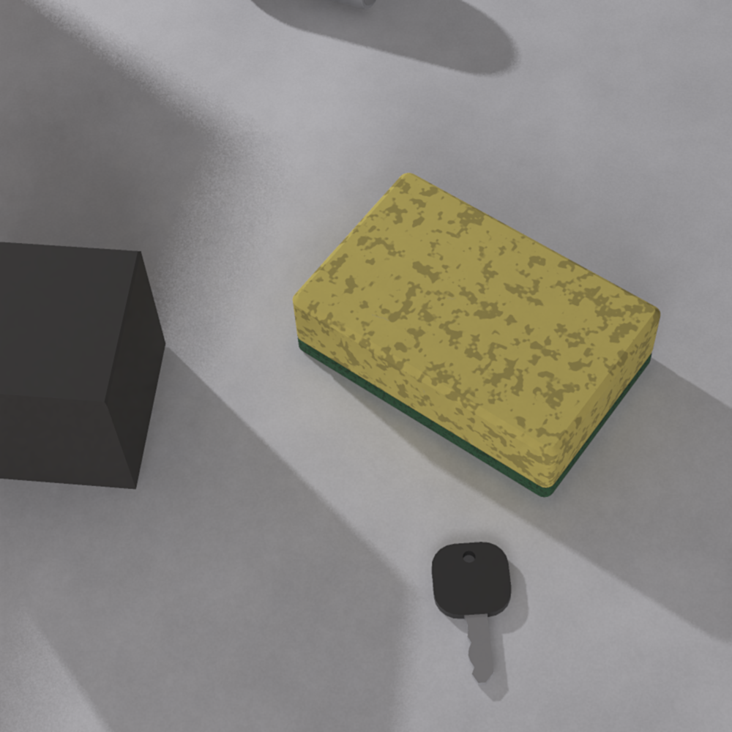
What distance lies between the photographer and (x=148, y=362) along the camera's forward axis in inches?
20.42

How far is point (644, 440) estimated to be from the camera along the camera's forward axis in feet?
1.700

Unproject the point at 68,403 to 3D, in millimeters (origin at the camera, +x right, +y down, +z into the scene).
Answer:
(-89, 11, 469)

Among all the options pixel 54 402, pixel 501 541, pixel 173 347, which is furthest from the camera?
pixel 173 347

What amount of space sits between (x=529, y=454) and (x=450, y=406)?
0.030 meters

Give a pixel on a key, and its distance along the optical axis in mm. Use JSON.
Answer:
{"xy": [473, 595], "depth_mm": 488}

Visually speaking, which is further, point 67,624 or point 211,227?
point 211,227

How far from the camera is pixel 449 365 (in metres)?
0.500

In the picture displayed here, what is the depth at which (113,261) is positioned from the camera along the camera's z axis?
0.495 m

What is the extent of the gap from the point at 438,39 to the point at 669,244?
5.07 inches

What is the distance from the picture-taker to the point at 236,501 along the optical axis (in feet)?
1.679

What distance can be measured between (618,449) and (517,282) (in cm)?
6.4

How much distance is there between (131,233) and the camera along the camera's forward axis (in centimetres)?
57.0

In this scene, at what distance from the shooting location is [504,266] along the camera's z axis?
1.704ft

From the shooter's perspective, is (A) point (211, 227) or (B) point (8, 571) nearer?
(B) point (8, 571)

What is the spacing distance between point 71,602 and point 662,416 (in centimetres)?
20.2

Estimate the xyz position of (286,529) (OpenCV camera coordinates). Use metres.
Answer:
(-0.026, 0.053, 0.506)

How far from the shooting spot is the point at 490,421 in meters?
0.491
